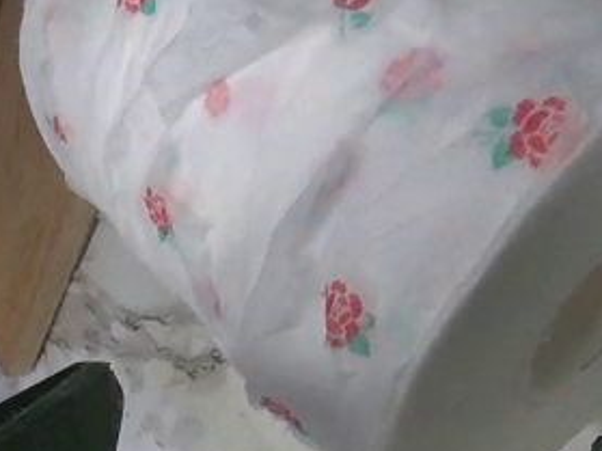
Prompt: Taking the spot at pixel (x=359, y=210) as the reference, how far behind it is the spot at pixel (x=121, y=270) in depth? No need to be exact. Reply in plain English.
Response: About 253 mm.

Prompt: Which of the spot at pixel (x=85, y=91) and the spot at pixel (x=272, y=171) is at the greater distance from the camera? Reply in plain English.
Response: The spot at pixel (x=85, y=91) is farther.

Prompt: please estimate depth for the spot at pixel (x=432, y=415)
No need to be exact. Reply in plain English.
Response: That's 121 mm.

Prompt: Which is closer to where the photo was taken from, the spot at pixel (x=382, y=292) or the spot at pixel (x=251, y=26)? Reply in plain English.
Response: The spot at pixel (x=382, y=292) is in front.

